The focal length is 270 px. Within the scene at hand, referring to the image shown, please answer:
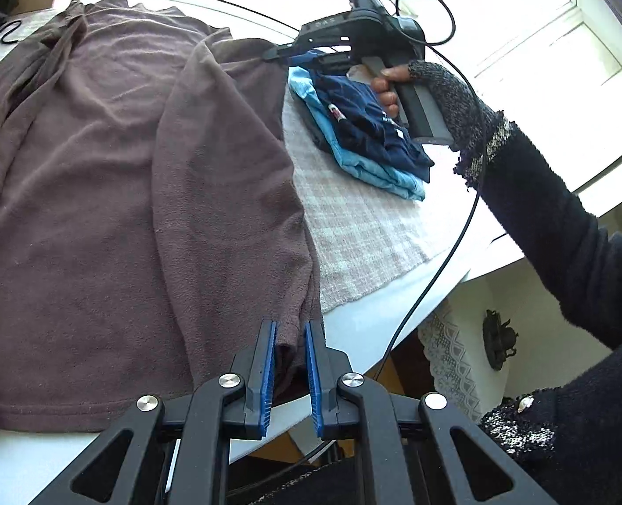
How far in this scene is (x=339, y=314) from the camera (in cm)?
23.5

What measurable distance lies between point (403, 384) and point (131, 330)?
1.026 meters

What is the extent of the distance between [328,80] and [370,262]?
10.41 inches

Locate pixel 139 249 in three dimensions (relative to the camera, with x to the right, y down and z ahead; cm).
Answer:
(-9.3, -0.2, 12.6)

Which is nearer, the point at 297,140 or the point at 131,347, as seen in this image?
the point at 131,347

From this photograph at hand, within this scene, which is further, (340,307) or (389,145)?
(389,145)

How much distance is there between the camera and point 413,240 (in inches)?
15.58

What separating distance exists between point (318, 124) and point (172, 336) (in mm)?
314

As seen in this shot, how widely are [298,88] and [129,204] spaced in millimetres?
294

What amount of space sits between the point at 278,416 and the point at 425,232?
38.8 centimetres

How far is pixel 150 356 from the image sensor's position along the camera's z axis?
0.356 feet

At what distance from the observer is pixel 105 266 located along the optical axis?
110mm

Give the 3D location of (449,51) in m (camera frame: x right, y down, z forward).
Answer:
(0.614, -0.857, 0.801)

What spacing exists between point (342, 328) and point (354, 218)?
139mm

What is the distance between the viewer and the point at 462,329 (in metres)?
0.751

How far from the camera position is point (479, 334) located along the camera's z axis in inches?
33.53

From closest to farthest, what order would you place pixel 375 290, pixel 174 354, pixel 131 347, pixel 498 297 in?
pixel 131 347 → pixel 174 354 → pixel 375 290 → pixel 498 297

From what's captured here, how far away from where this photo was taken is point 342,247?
27.6 centimetres

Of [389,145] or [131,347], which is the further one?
[389,145]

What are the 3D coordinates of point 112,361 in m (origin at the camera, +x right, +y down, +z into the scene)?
(-0.096, 0.053, 0.097)

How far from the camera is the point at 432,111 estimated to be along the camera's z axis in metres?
0.205

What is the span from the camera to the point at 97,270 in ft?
0.350

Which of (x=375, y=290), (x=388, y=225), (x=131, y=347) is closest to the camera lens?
(x=131, y=347)
